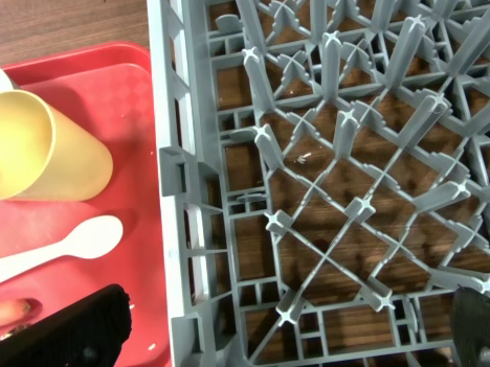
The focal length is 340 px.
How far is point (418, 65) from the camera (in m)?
0.291
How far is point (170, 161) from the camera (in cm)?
20.7
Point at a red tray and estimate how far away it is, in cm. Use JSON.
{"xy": [90, 81], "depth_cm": 33.0}
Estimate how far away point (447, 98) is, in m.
0.286
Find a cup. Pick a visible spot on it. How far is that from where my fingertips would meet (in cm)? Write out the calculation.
Where the fingertips would meet: pixel (287, 302), depth: about 9.5 cm
Cup: pixel (51, 162), depth: about 22.6 cm
Ahead = object depth - fingertip depth = 22.6 - 9.5 = 13.1 cm
Right of the fingertips: about -15.9 cm
Down from the fingertips: about -4.5 cm
Total distance = sqrt(ahead^2 + right^2 + down^2) = sqrt(13.1^2 + (-15.9)^2 + (-4.5)^2) = 21.1 cm
